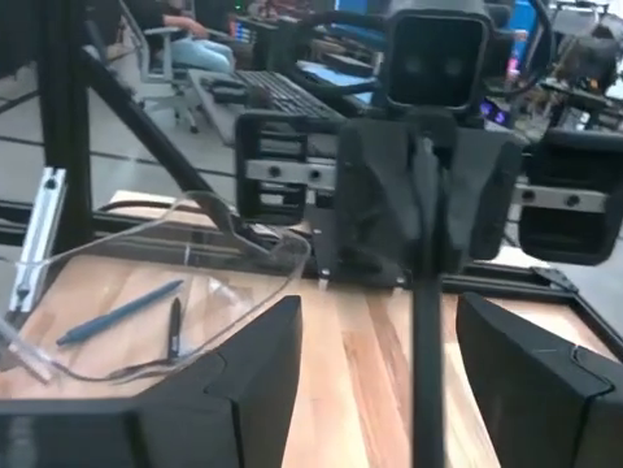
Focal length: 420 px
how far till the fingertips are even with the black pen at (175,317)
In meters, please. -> 0.293
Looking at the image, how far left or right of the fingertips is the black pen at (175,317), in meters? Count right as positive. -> -0.187
